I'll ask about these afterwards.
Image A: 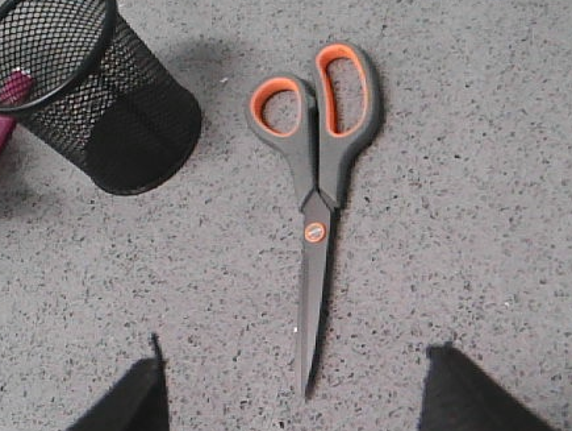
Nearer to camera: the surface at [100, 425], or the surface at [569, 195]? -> the surface at [100, 425]
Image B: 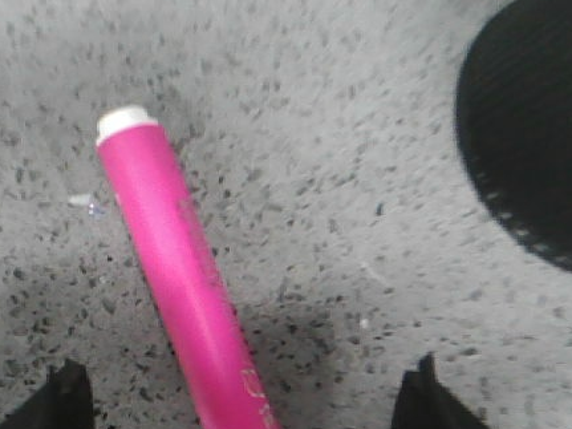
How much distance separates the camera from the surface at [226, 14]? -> 16.5 cm
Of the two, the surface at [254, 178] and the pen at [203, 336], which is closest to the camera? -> the pen at [203, 336]
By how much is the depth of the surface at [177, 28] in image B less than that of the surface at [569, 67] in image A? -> 16.0 cm
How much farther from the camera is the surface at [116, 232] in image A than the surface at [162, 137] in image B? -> 24.2 cm
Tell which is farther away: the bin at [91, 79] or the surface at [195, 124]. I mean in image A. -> the surface at [195, 124]
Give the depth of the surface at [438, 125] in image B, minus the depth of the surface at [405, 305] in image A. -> -12.5 cm
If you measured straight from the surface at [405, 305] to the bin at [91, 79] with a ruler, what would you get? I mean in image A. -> 18.4 cm
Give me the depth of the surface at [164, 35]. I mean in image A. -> 45.0 cm
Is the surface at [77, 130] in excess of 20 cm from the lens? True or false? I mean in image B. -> false
